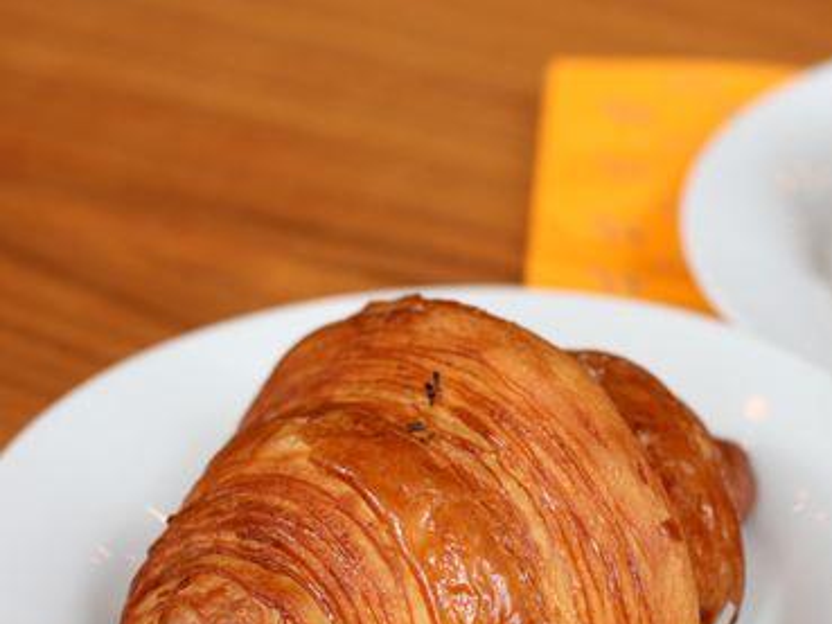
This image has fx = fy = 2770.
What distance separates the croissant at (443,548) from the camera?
About 55.3 cm from the camera.
